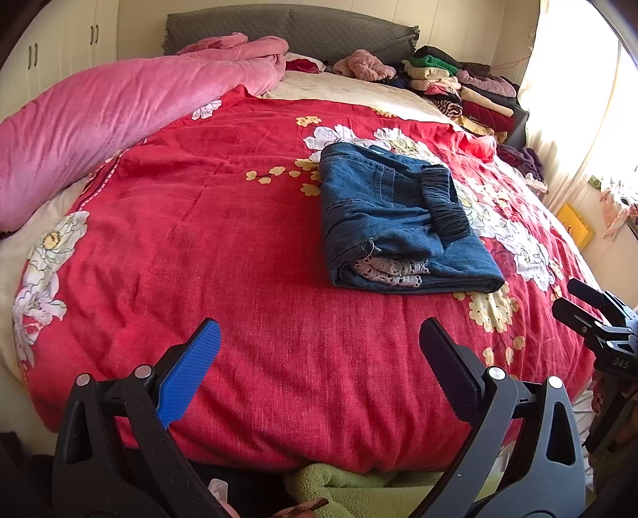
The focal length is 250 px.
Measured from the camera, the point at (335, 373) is 15 cm away.
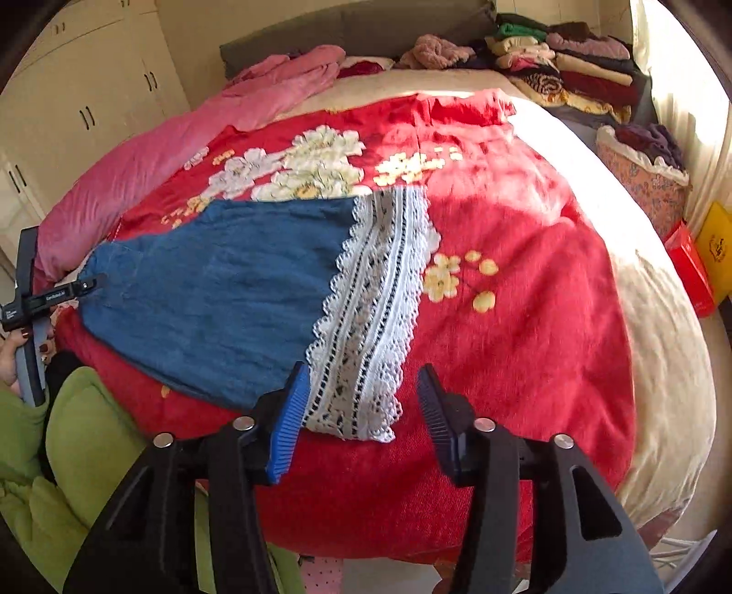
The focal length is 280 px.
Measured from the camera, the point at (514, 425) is 13 cm away.
